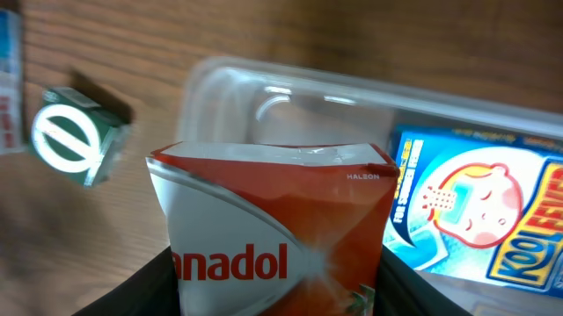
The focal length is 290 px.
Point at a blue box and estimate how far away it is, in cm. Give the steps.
Location: (473, 229)
Opposite edges: (471, 279), (492, 133)
Size in the image = sqrt((492 - 471)**2 + (279 - 133)**2) = 148 px
Actual size ~ 10.8 cm
Distance from the camera = focal length * actual size / size in the image = 290 * 10.8 / 148 = 21.2 cm
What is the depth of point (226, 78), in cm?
22.7
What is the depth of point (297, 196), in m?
0.072
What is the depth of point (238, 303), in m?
0.075
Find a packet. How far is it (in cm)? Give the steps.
Location: (276, 210)
Opposite edges: (168, 229), (383, 229)
Size in the image = 383 - 168 = 215 px
Actual size ~ 5.6 cm
Distance from the camera = focal length * actual size / size in the image = 290 * 5.6 / 215 = 7.6 cm
